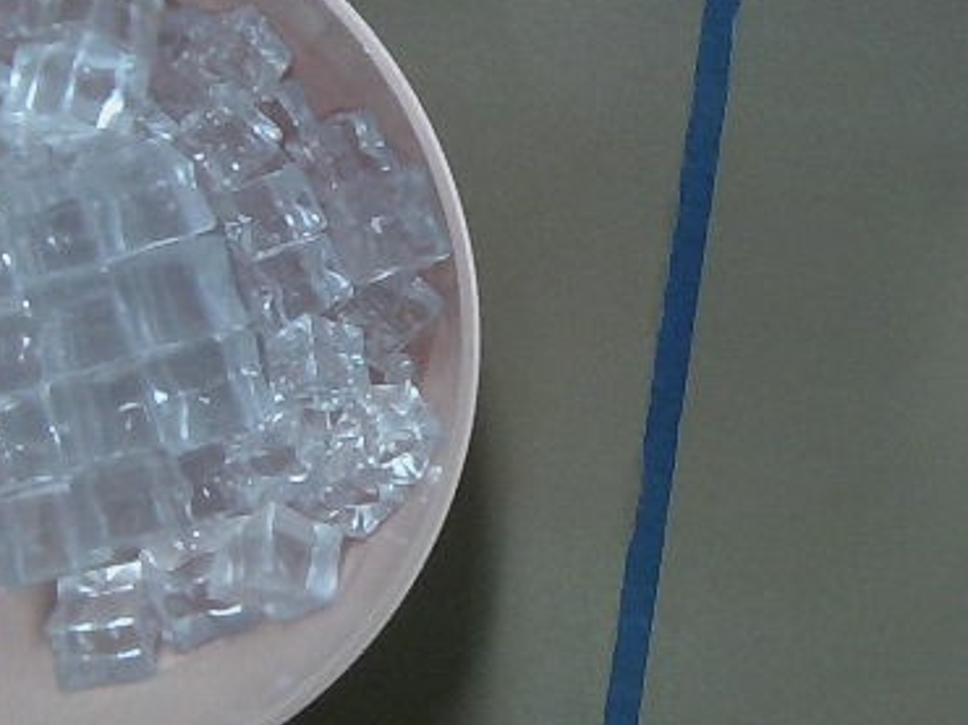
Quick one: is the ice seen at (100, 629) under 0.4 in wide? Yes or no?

No.

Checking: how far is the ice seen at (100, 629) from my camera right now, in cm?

30.3 cm.

